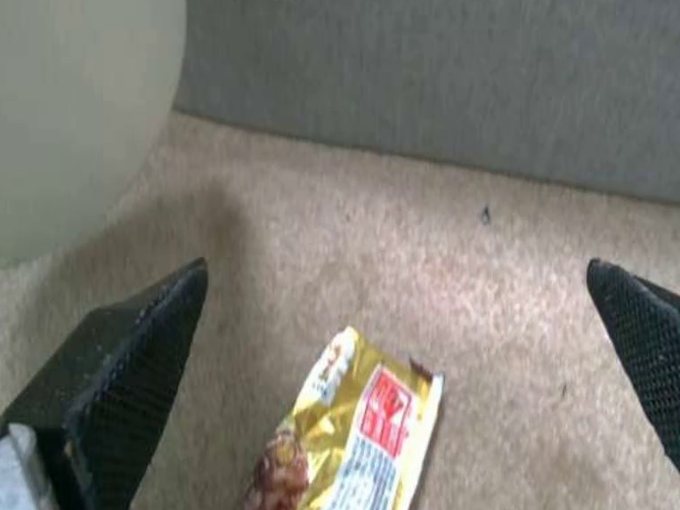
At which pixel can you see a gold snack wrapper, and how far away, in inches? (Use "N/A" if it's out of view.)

<343, 450>, 9 inches

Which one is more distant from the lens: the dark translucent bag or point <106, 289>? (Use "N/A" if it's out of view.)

N/A

